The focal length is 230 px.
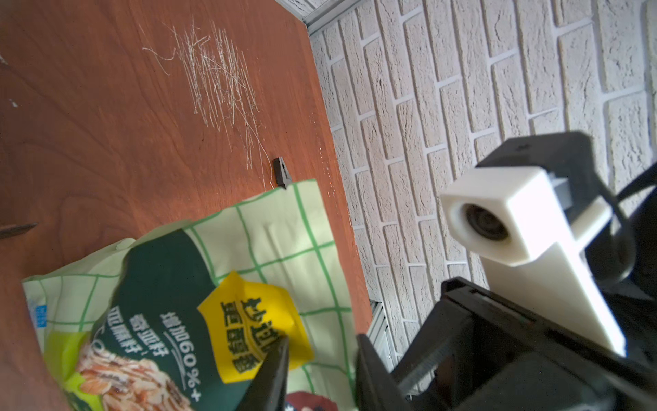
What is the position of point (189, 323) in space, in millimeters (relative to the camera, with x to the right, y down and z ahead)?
(-56, 43, 96)

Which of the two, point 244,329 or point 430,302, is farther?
point 430,302

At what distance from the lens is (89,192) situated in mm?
182

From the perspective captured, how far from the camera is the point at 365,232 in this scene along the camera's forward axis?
638 mm

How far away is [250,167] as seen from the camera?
0.328 meters

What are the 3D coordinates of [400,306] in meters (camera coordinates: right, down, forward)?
(0.215, 0.246, 0.645)

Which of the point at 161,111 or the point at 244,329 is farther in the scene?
the point at 161,111

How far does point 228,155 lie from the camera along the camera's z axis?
29.9 centimetres

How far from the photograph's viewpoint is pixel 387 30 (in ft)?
1.642

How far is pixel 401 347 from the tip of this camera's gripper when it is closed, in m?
0.705

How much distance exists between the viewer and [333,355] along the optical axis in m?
0.087

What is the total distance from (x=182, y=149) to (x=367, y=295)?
0.535 metres

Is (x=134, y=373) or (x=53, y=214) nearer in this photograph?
(x=134, y=373)

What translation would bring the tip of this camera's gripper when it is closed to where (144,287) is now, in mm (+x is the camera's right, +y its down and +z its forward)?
(-77, -20, 3)

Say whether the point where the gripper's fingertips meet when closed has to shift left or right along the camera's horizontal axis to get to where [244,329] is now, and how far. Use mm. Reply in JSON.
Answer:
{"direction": "left", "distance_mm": 31}

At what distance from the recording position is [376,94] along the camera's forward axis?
1.774ft

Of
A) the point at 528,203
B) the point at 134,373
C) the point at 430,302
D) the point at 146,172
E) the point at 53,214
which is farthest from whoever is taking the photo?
the point at 430,302

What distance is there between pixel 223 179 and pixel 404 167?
41.7 centimetres

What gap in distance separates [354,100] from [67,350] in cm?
59.2

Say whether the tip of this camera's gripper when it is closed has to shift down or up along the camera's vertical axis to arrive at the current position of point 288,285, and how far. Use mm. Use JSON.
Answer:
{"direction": "up", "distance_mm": 24}

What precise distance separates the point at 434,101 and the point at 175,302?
0.557 meters

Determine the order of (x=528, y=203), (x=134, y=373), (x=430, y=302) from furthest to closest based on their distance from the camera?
(x=430, y=302) > (x=134, y=373) > (x=528, y=203)

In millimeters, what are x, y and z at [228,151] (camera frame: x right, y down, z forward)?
(-124, -74, 300)

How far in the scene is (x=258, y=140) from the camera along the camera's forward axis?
0.349 m

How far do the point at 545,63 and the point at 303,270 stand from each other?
1.866 ft

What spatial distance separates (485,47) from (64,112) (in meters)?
0.605

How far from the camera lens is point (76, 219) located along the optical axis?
174 millimetres
